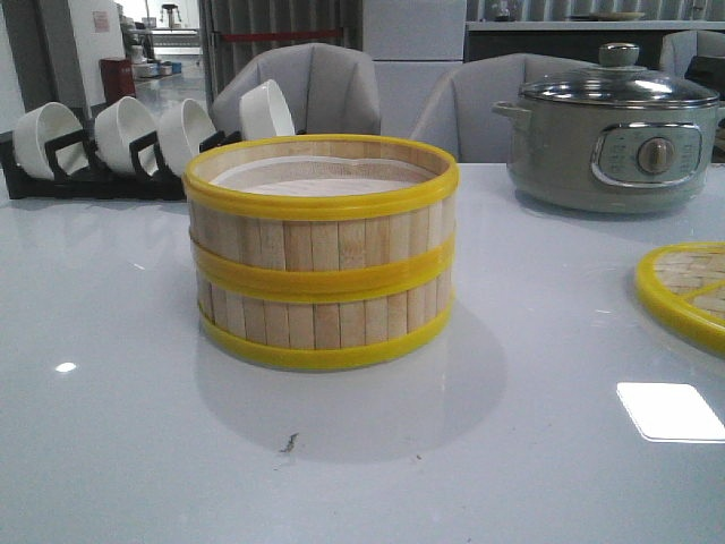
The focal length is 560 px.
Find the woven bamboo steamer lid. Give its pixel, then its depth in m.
(681, 287), 0.468 m
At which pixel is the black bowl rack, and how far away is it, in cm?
(75, 169), 84.7 cm
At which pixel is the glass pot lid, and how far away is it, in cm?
(619, 77), 69.7 cm
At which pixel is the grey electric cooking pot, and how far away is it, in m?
(570, 158), 0.665 m
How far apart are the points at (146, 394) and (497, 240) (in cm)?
41.3
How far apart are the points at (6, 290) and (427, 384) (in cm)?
41.0
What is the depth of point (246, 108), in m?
0.735
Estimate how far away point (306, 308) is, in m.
0.384
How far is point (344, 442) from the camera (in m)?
0.341
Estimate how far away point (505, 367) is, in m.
0.408
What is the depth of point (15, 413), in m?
0.365
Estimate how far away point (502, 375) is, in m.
0.401
